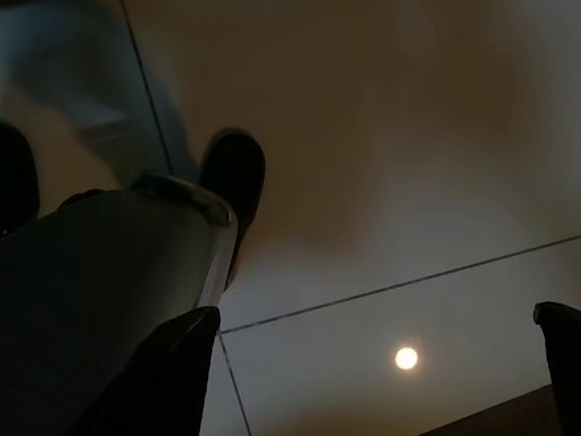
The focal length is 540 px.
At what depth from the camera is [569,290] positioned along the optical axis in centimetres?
67.1

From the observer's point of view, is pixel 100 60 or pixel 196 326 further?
pixel 100 60

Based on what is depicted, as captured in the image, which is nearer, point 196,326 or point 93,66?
point 196,326

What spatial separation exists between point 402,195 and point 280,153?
0.155 m

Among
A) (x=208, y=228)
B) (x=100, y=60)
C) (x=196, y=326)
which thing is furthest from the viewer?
(x=100, y=60)

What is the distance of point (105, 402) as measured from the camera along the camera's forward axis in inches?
3.06

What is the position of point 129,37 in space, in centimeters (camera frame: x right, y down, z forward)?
(-16.9, -19.1, 59.2)

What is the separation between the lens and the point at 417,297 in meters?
0.658

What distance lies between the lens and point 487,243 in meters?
0.656

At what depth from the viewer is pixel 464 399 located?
0.678 metres

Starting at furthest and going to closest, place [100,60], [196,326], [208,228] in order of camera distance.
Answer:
[100,60] > [208,228] > [196,326]

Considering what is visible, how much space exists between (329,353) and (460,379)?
17.9cm

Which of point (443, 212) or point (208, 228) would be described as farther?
point (443, 212)

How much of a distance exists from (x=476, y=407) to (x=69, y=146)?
23.24 inches

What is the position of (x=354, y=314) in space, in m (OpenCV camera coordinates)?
(0.081, 0.119, 0.655)

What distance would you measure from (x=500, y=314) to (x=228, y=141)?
0.404 m

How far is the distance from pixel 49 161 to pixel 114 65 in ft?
0.408

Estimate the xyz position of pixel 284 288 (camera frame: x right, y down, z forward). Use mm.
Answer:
(-6, 84, 645)

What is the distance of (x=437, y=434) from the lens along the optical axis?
684 millimetres

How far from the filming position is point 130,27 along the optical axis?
0.591 m

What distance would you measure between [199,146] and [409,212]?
10.14 inches

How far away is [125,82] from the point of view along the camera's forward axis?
59.8cm

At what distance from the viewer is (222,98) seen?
23.83 inches
